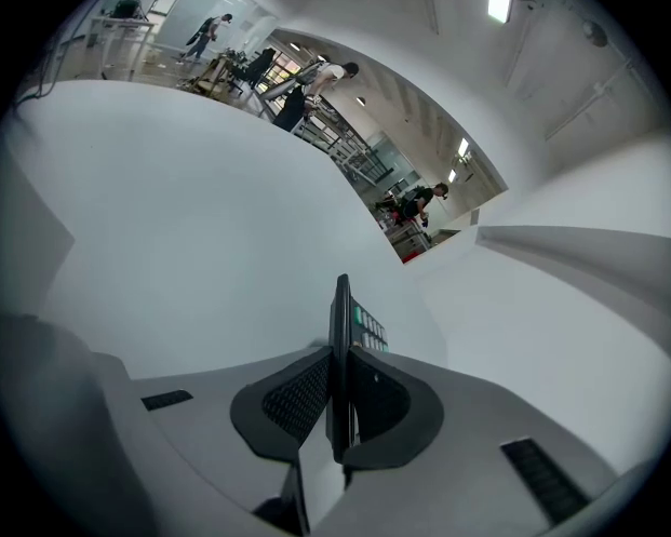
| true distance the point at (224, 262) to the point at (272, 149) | 30.2 cm |
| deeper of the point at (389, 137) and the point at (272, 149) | The point at (389, 137) |
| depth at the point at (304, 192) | 28.8 cm |
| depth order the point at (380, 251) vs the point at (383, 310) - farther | The point at (380, 251) |
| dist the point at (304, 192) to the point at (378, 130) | 504.0 cm |
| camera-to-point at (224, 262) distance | 12.0 cm |
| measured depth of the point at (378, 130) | 357.4 cm |
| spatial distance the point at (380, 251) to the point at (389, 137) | 483.2 cm |
